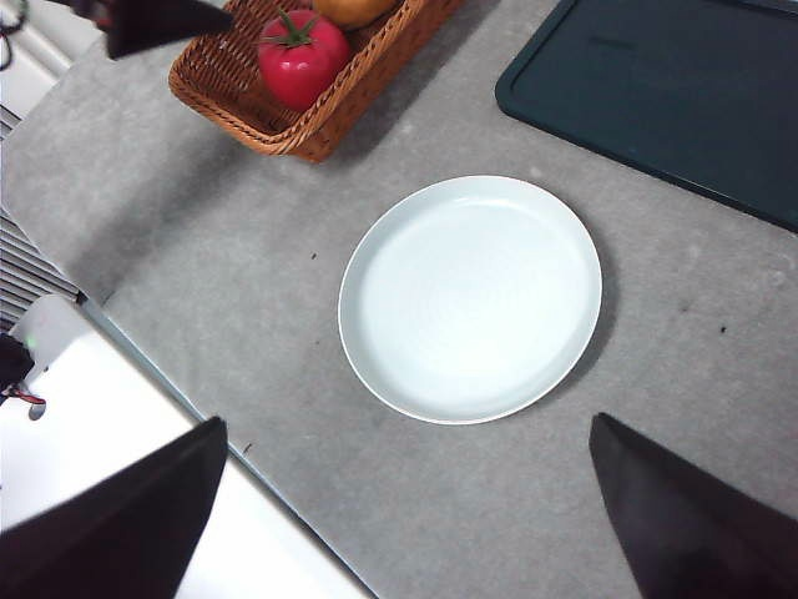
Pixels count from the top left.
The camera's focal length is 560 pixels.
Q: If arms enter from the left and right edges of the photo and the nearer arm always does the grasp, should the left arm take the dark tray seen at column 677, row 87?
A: no
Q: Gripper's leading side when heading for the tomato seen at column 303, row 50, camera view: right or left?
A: left
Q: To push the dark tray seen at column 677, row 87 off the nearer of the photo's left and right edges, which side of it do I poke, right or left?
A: left
